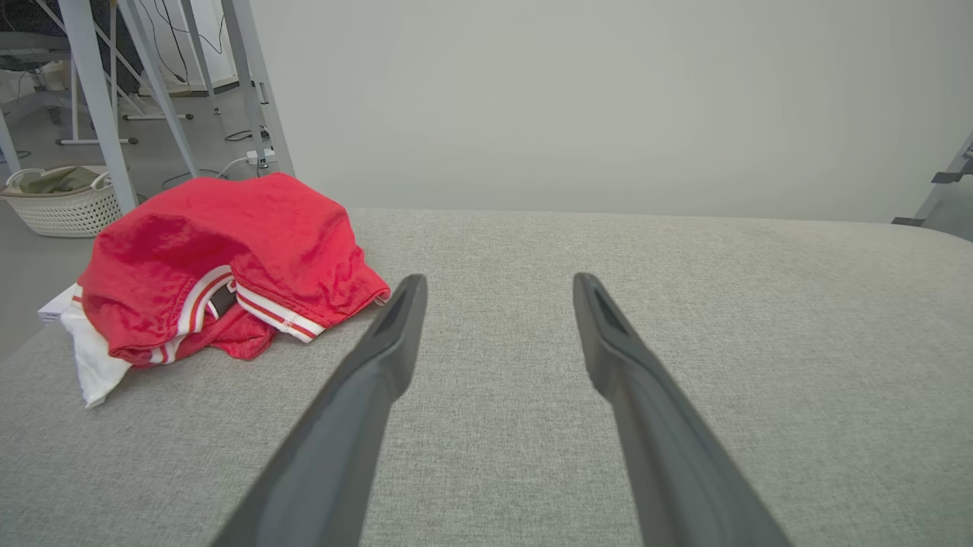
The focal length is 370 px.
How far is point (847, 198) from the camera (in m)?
0.628
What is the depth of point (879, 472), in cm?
19.4
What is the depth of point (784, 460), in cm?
20.1
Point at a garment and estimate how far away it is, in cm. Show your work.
Location: (220, 266)
Edges: (174, 188), (262, 350)
Size in the image = √((262 − 174)² + (350 − 188)²) = 184 px
Physical size ≈ 13.1 cm
Depth = focal length × physical size ÷ size in the image = 370 × 13.1 ÷ 184 = 26.3 cm
